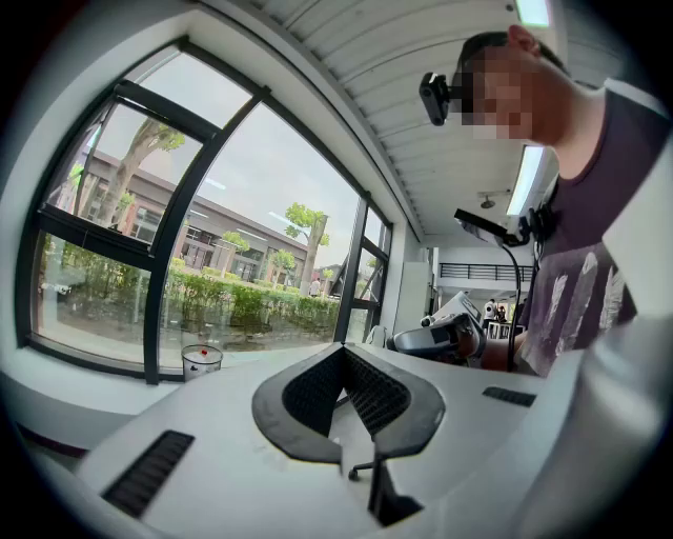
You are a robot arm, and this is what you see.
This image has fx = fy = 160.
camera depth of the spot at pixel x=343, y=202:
1.7 metres.
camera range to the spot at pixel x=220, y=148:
0.6 metres.
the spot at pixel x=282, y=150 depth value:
1.1 metres.
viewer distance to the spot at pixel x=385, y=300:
2.3 metres.
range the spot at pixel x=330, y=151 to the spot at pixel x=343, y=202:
0.6 metres.
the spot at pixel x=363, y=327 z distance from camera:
2.1 metres.
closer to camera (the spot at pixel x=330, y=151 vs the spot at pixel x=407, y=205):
The spot at pixel x=330, y=151.
